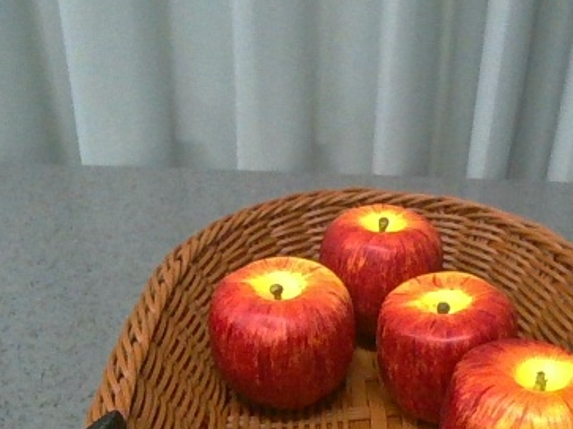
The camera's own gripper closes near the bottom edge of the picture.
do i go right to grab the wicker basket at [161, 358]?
No
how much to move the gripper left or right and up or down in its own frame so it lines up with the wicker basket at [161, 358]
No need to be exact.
It's 8 cm to the left and 9 cm down.
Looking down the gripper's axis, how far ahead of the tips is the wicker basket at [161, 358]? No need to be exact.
The wicker basket at [161, 358]: 15 cm.
